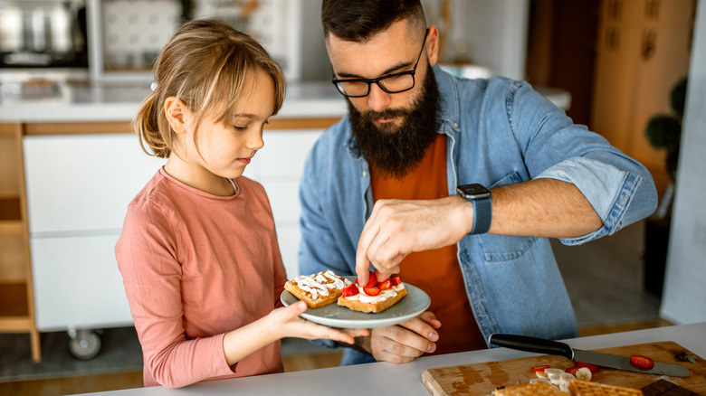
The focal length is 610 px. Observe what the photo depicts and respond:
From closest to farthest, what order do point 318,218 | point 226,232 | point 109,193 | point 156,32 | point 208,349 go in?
point 208,349
point 226,232
point 318,218
point 109,193
point 156,32

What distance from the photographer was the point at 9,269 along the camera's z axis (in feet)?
9.84

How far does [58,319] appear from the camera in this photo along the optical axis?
114 inches

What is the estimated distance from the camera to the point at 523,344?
1159 mm

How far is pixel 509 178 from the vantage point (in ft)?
5.12

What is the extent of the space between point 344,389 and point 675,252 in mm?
2843

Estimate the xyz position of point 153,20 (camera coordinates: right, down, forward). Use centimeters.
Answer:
(-153, -137, 472)

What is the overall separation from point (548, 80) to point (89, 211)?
6.06m

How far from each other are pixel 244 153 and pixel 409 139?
514 mm

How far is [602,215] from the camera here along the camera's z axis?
45.1 inches

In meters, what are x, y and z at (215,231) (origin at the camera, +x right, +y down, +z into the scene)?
(-0.29, 0.07, 1.28)

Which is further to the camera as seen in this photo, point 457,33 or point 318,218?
point 457,33

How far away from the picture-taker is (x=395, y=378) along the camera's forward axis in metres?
1.13

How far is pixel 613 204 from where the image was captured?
3.73ft

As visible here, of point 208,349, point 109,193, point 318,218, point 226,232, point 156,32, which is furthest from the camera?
point 156,32

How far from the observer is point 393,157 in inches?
63.7

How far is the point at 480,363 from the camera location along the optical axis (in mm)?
1141

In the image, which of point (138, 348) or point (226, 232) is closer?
point (226, 232)

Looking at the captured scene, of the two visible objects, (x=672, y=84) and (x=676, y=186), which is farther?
(x=672, y=84)

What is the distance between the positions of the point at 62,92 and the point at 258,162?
1205 mm

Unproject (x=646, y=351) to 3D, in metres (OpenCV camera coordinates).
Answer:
(0.57, 0.30, 1.18)

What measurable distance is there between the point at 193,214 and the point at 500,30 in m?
4.40

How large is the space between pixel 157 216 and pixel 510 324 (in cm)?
90
